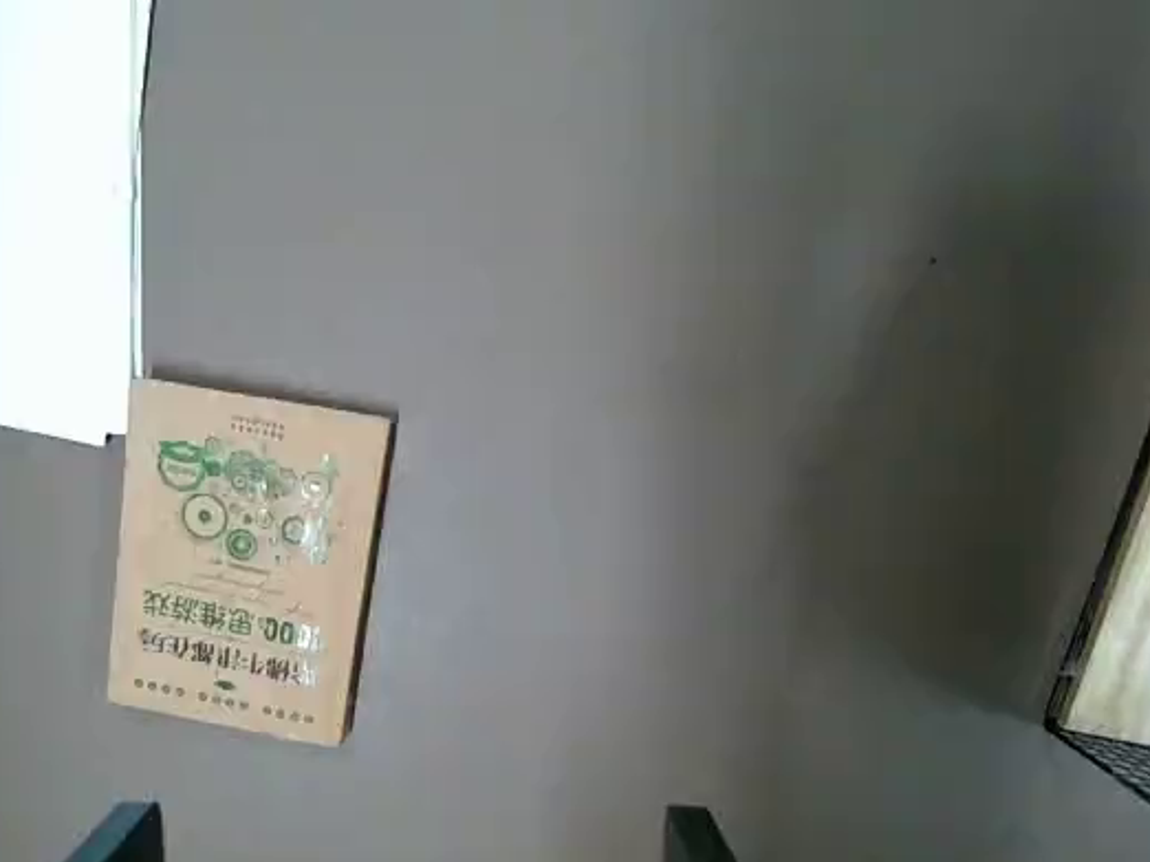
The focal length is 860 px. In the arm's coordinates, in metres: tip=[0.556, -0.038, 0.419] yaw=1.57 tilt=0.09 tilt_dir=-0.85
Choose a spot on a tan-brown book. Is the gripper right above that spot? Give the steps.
Tan-brown book: pixel (252, 494)
Where the gripper would land: (503, 502)
Error right in the image ≈ -0.166 m
Error up in the image ≈ 0.006 m
Image right, in the arm's axes = (cos(yaw), sin(yaw)) = (cos(1.57), sin(1.57)) = (0.001, 1.000)
Image up, in the arm's axes = (-sin(yaw), cos(yaw)) = (-1.000, 0.001)
Move = error right × image right + error up × image up = -0.166 × (0.001, 1.000) + 0.006 × (-1.000, 0.001) = (-0.006, -0.166) m
Goal = tip + move = (0.556, -0.038) + (-0.006, -0.166) = (0.550, -0.204) m
Distance to move = √((-0.006)² + (-0.166)²) = 0.166 m
Lined up (within 0.02 m)? 0.166 ≥ 0.02, so no
